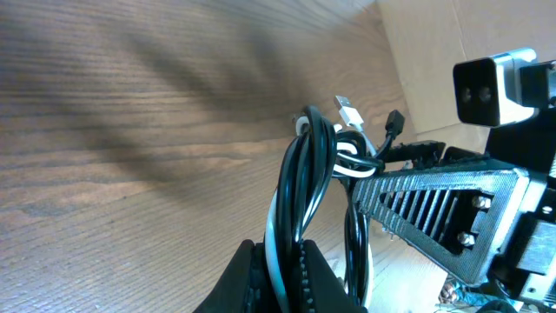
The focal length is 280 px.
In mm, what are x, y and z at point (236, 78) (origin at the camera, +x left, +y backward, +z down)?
(55, -356, -99)

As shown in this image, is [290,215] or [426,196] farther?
[426,196]

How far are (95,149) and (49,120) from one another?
0.036 m

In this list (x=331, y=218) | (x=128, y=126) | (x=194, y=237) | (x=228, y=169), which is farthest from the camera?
(x=331, y=218)

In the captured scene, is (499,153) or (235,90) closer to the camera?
(499,153)

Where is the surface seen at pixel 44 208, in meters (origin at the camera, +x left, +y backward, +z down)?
(0.166, -0.197, 0.036)

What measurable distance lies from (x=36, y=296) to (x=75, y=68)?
0.171 metres

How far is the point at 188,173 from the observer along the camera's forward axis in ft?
0.929

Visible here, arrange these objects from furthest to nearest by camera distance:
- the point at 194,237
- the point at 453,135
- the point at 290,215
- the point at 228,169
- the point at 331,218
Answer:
the point at 453,135 > the point at 331,218 > the point at 228,169 > the point at 194,237 > the point at 290,215

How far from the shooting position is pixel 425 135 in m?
0.818

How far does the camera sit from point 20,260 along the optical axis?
183mm

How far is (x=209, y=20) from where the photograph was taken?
0.344 m

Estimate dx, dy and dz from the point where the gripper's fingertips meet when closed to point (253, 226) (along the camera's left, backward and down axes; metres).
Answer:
(0.030, -0.233, 0.047)

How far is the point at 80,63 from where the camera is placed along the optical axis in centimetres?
23.2

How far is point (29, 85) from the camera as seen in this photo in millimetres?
205

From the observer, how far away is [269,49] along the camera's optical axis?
16.43 inches

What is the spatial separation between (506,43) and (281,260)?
0.842 metres

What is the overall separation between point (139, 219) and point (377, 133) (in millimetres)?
532

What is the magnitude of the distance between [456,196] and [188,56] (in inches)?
11.27

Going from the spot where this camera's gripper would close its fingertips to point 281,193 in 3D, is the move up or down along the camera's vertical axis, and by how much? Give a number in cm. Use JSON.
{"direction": "up", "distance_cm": 2.1}

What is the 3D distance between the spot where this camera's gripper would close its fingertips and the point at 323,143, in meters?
0.045

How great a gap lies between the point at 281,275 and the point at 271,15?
17.25 inches

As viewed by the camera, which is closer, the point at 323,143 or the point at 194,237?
the point at 323,143

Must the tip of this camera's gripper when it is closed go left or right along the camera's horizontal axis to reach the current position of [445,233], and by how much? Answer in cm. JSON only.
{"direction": "right", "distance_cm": 8.7}

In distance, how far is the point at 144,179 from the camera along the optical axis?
0.250 metres

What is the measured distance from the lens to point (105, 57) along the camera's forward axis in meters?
0.248

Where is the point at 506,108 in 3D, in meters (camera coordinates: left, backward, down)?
(-0.123, -0.151, -0.026)
